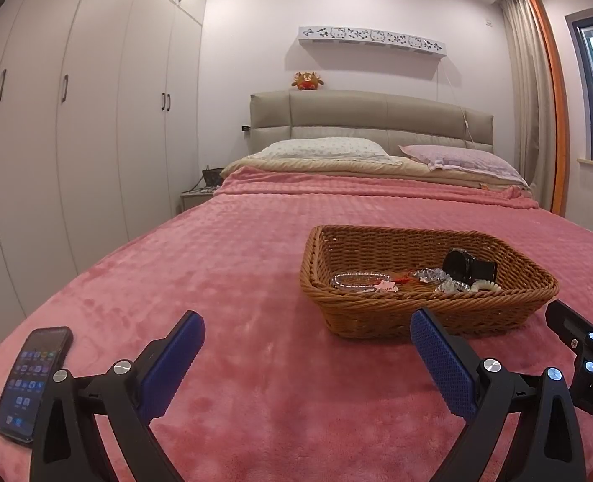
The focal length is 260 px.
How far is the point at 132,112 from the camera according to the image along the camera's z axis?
108.6 centimetres

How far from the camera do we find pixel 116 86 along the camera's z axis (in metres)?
0.905

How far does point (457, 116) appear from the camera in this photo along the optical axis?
1.466 meters

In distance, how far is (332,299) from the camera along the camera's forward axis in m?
0.182

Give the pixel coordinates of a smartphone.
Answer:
(32, 382)

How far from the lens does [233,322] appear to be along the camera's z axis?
0.823 feet

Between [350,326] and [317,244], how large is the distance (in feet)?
0.331

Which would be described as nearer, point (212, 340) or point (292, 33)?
point (212, 340)

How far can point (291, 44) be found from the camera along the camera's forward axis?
156.7 cm

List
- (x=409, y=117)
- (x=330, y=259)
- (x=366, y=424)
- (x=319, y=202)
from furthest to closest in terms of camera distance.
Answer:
(x=409, y=117), (x=319, y=202), (x=330, y=259), (x=366, y=424)

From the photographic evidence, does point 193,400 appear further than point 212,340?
No

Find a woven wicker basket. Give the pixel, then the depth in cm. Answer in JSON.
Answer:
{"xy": [430, 299], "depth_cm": 17.7}

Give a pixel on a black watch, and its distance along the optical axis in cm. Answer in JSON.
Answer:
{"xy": [468, 265], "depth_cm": 24.2}

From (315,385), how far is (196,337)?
116mm

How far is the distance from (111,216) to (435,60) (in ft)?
8.137

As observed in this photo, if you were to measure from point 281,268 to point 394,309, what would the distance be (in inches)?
8.49

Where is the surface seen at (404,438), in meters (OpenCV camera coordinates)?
(0.069, 0.130, 0.121)

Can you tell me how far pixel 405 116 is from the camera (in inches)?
59.75

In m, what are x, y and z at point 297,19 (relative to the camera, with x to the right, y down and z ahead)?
(-0.020, -1.753, 1.480)

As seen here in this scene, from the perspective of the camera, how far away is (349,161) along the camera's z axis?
1146mm

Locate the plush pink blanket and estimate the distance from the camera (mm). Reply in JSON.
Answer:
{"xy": [246, 282], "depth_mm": 332}
